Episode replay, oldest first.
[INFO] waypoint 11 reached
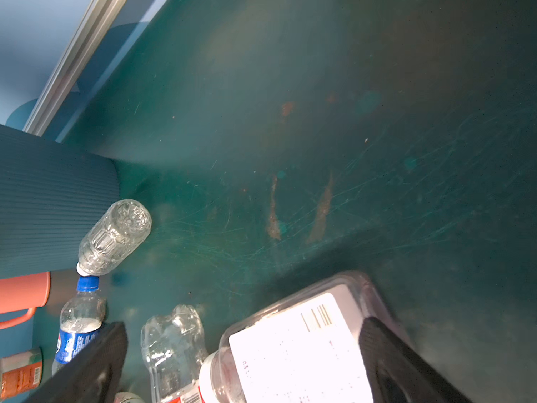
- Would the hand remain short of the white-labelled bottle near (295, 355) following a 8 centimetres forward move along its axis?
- No
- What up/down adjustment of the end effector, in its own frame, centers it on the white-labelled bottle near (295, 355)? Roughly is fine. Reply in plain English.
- Should be 7 centimetres down.
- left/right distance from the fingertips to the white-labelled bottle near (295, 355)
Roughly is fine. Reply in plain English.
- About 4 centimetres to the right, I think.
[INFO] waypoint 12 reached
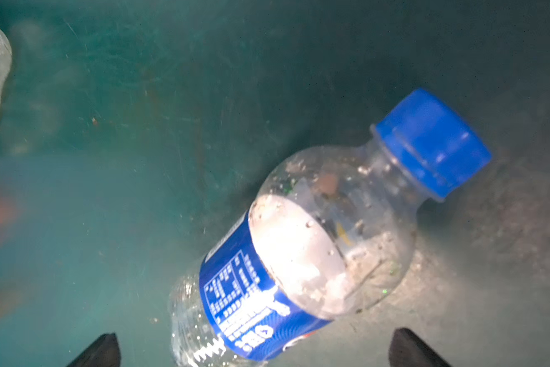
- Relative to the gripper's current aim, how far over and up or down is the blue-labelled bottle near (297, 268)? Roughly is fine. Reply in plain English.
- Move 2 centimetres to the right and 2 centimetres up.
